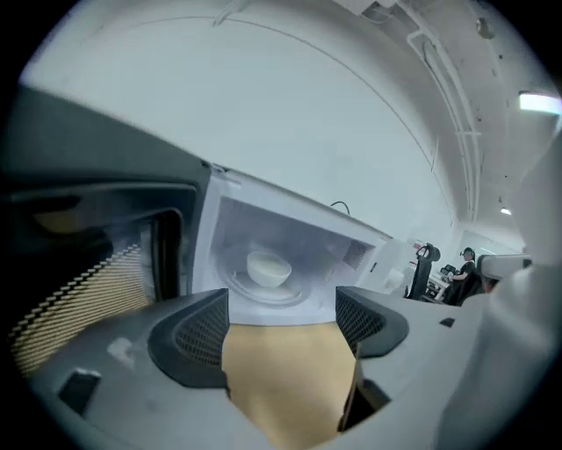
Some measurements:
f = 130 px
pixel column 335, row 228 further than 7.6 centimetres from cam
=> yep
pixel column 398, row 280 further than 40 centimetres from cam
=> nope
pixel column 285, row 329 further than 9 centimetres from cam
=> yep
pixel column 292, row 250 further than 20 centimetres from cam
=> yep
pixel column 301, row 322 further than 10 centimetres from cam
=> yep
pixel column 295, row 196 further than 12 centimetres from cam
=> yep
